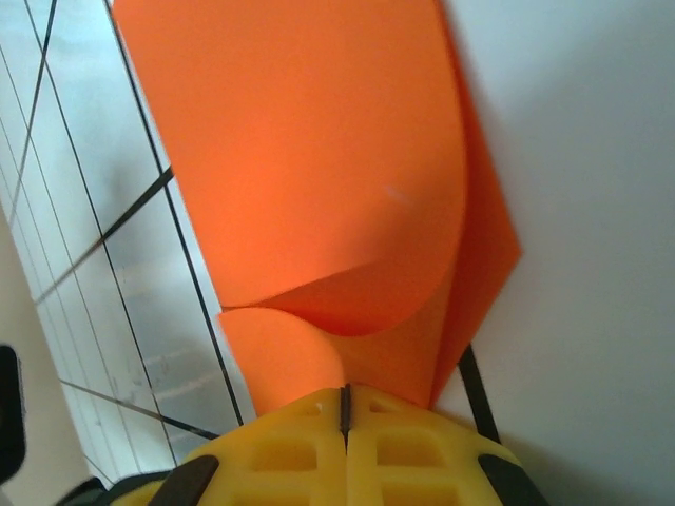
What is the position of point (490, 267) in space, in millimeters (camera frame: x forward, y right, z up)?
(63, 23, -1)

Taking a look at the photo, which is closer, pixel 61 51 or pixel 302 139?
pixel 302 139

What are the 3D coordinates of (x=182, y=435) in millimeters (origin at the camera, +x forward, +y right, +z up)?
(201, -75, -87)

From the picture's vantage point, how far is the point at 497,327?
6.6 cm

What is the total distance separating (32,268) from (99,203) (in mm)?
336

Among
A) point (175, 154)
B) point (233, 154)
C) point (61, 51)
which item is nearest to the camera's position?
point (233, 154)

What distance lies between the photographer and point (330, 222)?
8.5 centimetres

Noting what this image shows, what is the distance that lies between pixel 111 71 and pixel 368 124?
0.429 ft

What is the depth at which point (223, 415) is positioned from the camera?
6.22 inches

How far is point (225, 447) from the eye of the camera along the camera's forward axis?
6.6cm

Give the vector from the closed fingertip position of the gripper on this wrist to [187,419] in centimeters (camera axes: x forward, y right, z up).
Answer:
(9.7, -7.1, -4.0)

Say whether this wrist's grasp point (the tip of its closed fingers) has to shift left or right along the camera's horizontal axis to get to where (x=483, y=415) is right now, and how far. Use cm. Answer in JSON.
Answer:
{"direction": "right", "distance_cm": 2.3}

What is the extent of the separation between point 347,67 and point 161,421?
0.21m

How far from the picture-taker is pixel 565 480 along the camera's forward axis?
2.50 inches

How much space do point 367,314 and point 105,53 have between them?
0.477ft

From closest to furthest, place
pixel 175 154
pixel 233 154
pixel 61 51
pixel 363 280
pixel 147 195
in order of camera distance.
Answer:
pixel 363 280 → pixel 233 154 → pixel 175 154 → pixel 147 195 → pixel 61 51

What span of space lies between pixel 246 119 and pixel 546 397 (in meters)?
0.08

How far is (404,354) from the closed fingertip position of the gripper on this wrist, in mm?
24

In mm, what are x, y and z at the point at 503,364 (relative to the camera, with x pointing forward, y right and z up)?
(67, 27, -17)

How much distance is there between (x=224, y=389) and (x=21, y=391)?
0.07 m

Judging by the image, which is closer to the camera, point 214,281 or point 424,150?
point 424,150

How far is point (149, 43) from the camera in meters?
0.12

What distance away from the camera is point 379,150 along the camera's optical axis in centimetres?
7.2

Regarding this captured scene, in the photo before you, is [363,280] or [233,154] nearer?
[363,280]

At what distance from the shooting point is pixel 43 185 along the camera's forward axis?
29.8cm

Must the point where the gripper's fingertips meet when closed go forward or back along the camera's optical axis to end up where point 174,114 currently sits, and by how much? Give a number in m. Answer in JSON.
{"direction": "forward", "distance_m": 0.031}

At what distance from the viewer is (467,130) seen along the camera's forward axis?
6.0cm
